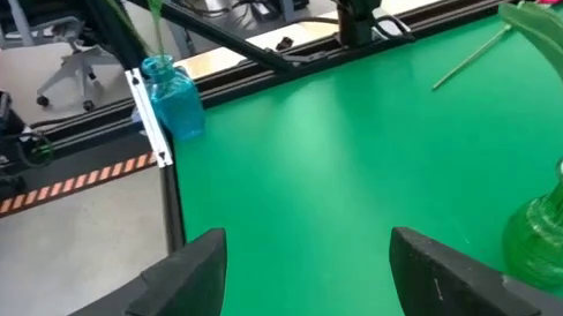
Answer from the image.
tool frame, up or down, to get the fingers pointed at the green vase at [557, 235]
Down

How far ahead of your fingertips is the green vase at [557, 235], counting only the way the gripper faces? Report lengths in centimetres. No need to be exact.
17 cm

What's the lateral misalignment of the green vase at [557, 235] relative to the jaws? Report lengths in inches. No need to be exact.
Right by 8 in

